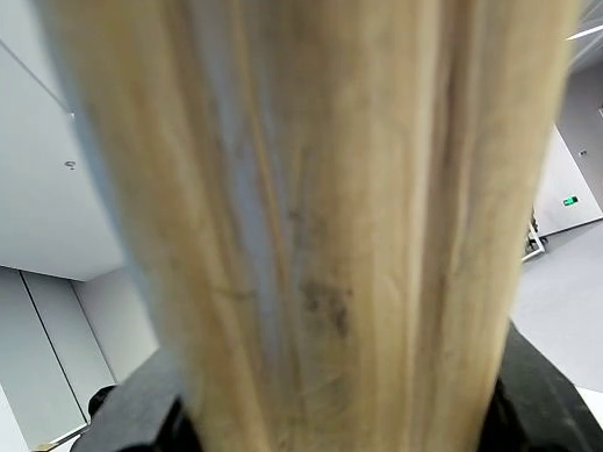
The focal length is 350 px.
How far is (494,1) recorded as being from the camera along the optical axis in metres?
0.041

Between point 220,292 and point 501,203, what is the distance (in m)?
0.041

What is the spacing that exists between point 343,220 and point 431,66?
21 millimetres

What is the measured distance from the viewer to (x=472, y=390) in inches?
2.07

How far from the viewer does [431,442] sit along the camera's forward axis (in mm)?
56

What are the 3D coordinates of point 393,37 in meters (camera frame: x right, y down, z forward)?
(0.011, -0.021, 0.042)

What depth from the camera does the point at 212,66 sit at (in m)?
0.045

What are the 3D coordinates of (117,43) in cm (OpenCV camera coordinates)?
(-2.0, -2.0, 4.5)

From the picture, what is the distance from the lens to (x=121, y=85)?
0.150 feet

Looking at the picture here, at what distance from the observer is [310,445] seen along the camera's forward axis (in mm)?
58

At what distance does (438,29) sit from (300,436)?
6.3 cm

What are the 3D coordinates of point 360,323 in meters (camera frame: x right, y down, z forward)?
(0.009, 0.015, 0.051)

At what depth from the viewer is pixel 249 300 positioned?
5.2cm

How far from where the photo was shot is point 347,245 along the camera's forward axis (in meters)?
0.048

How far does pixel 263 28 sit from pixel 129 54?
0.016 meters

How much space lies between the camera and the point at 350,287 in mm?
50

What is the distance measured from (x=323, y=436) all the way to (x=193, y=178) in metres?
0.046
